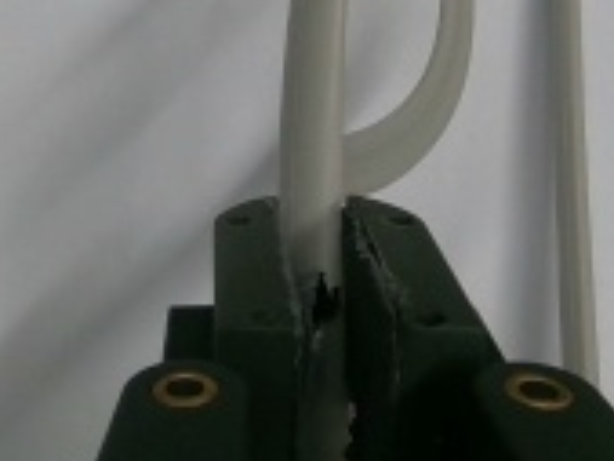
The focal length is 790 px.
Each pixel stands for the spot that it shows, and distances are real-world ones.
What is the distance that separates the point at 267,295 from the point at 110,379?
0.330 ft

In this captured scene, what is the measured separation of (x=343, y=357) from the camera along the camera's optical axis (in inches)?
3.72

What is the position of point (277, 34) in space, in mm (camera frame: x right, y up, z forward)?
(-8, 54, 216)

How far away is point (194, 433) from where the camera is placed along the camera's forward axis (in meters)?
0.07

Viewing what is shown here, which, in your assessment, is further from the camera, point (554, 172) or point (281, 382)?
point (554, 172)

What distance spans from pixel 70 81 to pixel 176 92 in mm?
27

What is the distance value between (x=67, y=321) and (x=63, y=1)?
90mm

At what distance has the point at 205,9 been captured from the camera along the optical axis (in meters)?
0.21

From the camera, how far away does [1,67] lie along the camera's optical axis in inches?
7.77

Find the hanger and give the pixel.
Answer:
[310,52]

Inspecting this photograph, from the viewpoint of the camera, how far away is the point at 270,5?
219 millimetres

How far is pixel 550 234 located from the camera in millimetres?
207

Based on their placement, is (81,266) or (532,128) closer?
(81,266)

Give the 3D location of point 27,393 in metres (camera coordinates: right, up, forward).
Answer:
(-0.061, -0.036, 0.168)

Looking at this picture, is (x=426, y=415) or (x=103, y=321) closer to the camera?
(x=426, y=415)

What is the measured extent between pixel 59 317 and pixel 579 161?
0.14 meters

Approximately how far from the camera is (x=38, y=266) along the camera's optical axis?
0.18 metres

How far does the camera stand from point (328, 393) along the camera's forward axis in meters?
0.09
